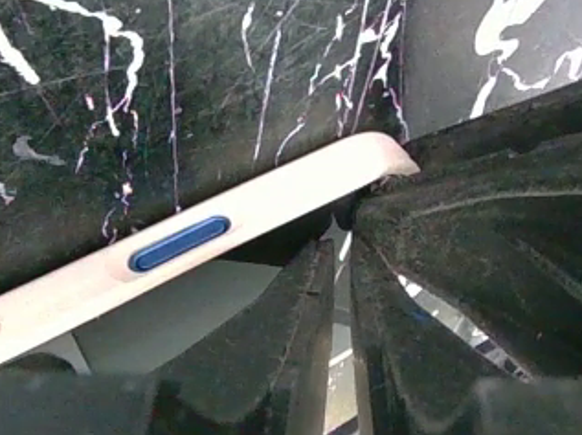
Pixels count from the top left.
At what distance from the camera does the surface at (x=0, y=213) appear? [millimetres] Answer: 113mm
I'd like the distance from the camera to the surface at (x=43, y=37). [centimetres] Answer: 9.4cm
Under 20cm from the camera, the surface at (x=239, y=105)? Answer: yes
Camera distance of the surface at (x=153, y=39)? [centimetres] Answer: 10.3cm
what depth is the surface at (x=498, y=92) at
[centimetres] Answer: 16.6cm
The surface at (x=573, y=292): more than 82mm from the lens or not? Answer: yes
